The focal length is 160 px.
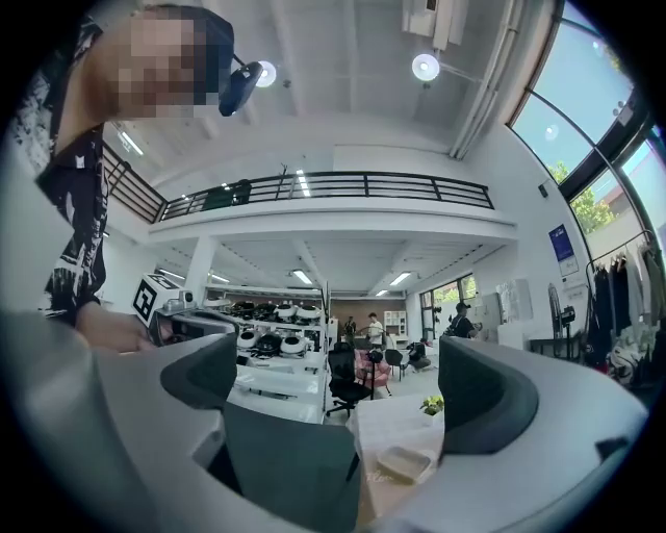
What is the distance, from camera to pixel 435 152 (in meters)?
3.162

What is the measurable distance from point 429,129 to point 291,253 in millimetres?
5034

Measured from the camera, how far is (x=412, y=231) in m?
2.146

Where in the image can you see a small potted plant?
(431, 405)

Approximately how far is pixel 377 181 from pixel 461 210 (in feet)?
5.136

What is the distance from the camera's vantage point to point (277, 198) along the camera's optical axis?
285.9 cm

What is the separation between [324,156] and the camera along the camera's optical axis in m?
4.614

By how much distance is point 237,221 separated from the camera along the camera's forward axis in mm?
2459

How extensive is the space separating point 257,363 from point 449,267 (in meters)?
5.573

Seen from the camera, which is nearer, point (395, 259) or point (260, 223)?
point (260, 223)

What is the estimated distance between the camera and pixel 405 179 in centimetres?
277.6

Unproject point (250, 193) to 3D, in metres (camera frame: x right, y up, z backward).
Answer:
(-1.806, 1.544, -3.062)

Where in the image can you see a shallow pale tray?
[405,462]

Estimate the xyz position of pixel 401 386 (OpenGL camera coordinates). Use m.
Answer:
(1.653, -2.978, -3.049)

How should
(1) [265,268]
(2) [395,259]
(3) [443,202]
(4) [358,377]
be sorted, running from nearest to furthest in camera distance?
(3) [443,202]
(4) [358,377]
(2) [395,259]
(1) [265,268]

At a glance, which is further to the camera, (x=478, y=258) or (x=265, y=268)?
(x=265, y=268)

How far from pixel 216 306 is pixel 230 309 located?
343 mm

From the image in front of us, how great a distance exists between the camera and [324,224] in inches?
89.62

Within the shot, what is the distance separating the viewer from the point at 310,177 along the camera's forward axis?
2.967 meters
